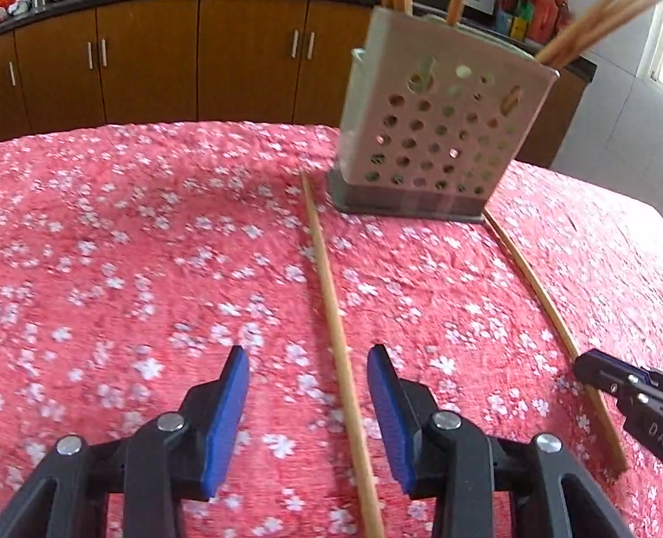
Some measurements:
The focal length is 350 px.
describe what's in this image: A robot gripper with blue-padded fingers is over a table with a red floral cloth, where thin wooden sticks lie near a perforated holder with more sticks in it, with brown cabinets behind.
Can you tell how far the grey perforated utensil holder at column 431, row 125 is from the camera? 20.8cm from the camera.
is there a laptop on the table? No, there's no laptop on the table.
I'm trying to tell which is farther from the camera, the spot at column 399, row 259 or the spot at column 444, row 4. Farther: the spot at column 444, row 4
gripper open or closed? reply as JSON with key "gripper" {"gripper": "open"}
